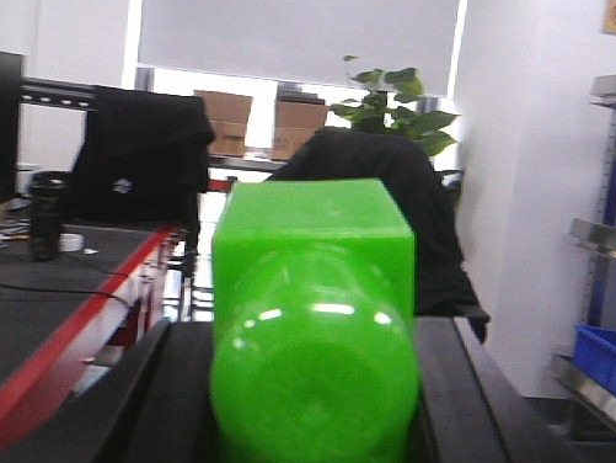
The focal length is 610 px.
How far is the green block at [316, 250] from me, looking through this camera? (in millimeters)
94 millimeters.
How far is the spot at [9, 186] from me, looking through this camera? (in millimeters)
1241 millimeters.
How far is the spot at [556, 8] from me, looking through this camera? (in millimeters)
2139 millimeters.
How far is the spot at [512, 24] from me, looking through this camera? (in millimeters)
2346 millimeters.
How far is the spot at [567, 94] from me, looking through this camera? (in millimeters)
2210 millimeters.
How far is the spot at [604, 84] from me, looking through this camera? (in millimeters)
2067 millimeters.
